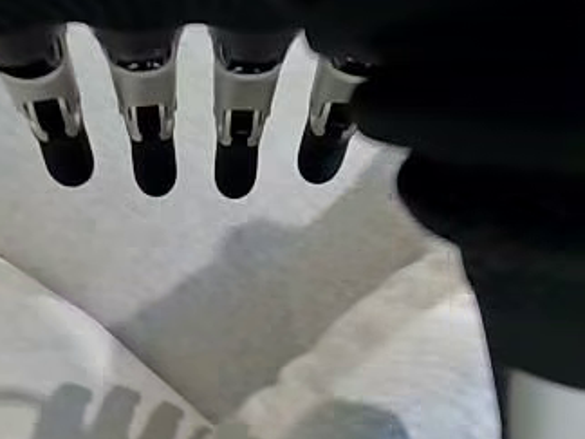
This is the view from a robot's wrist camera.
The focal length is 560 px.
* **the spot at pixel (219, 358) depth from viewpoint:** 29 cm
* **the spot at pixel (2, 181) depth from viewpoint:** 25 cm
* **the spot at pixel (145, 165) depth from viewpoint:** 19 cm
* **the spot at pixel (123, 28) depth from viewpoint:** 9 cm
